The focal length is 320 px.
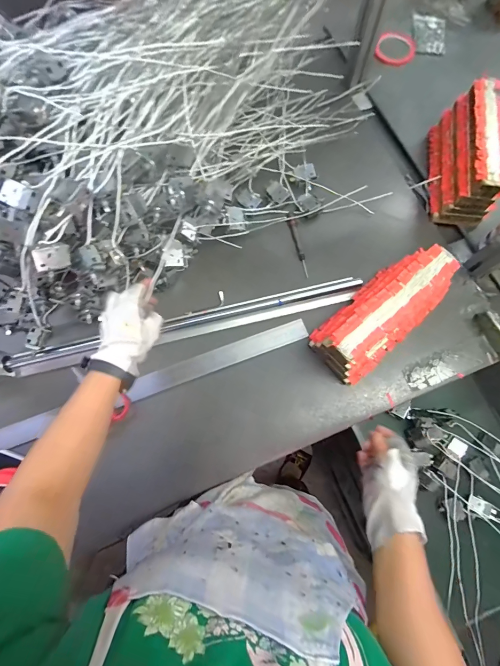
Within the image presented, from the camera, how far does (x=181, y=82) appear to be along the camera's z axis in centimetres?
50.6

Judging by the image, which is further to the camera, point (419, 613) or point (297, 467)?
point (297, 467)

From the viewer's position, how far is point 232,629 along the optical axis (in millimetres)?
230

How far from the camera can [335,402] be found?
57.0 centimetres

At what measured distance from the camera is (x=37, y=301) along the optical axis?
1.809 ft

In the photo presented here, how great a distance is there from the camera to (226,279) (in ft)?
2.178

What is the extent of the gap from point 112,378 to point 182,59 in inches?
19.59

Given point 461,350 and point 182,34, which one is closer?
point 182,34

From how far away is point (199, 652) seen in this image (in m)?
0.211

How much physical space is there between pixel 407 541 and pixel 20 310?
2.043ft

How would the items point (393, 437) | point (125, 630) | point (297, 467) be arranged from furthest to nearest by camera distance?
point (297, 467) → point (393, 437) → point (125, 630)

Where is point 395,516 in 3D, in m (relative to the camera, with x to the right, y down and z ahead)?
(0.176, 0.223, 0.390)

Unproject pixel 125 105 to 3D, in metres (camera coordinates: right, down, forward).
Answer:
(-0.185, -0.340, 0.481)

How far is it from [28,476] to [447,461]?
805mm

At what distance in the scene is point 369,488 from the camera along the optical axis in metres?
0.441

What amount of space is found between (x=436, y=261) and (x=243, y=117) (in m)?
0.498

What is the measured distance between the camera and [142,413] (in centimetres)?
55.9

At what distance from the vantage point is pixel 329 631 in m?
0.245

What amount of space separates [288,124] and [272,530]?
0.746m

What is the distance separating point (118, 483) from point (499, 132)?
89.8cm

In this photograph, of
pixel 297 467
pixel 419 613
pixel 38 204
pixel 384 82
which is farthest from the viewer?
pixel 297 467

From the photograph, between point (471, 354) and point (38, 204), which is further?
point (471, 354)

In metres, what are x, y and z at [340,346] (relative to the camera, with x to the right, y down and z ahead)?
(0.135, 0.020, 0.480)
